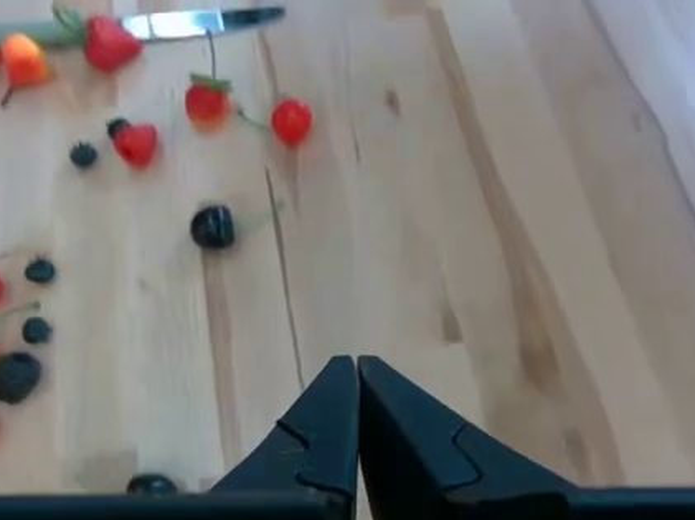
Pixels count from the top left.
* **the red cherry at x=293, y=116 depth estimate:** 0.309 metres
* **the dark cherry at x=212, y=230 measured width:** 0.023 metres
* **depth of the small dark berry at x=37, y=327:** 0.288 metres
